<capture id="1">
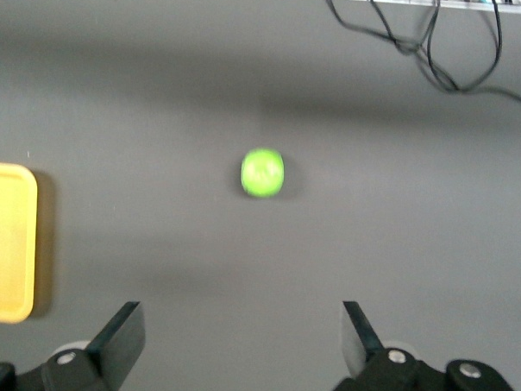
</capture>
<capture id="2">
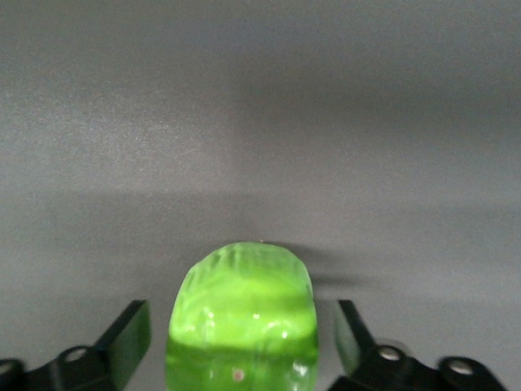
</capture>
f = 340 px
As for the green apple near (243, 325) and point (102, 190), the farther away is point (102, 190).
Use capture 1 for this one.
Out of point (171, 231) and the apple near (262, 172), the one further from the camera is point (171, 231).
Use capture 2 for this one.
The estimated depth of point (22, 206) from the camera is 188 millimetres.
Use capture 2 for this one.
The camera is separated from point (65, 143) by 185 millimetres.
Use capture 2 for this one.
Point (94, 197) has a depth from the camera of 187 millimetres.
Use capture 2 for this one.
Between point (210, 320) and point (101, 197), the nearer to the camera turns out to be point (210, 320).
